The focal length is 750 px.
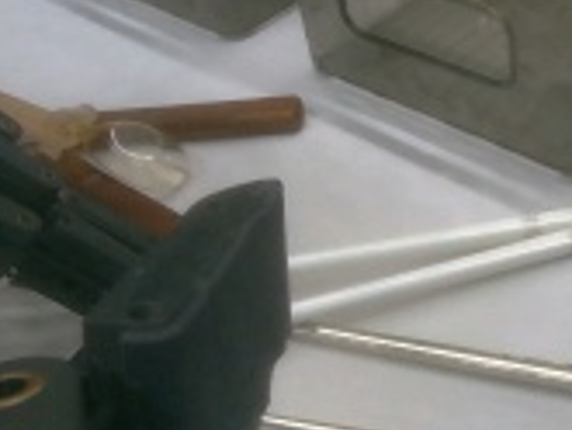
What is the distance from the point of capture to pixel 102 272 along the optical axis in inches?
9.18

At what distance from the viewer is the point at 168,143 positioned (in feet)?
1.06

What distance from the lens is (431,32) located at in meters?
0.30

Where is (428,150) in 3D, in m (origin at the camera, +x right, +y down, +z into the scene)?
(0.056, -0.025, 0.292)

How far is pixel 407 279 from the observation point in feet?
0.80

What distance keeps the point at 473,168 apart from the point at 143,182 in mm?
129

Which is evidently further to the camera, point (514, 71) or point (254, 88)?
point (254, 88)

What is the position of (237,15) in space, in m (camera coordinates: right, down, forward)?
(-0.022, -0.098, 0.377)

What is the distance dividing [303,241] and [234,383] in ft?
0.61

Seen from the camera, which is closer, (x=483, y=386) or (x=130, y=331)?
(x=130, y=331)

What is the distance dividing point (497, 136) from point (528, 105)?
26 mm

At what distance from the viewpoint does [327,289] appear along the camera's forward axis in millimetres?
254

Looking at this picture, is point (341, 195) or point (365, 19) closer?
point (341, 195)

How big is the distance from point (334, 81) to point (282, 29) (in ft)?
0.20

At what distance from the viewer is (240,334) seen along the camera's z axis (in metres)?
0.09

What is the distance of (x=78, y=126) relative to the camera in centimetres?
32.4

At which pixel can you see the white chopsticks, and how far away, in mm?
[466, 258], 245 mm

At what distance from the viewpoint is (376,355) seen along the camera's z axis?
0.754 ft
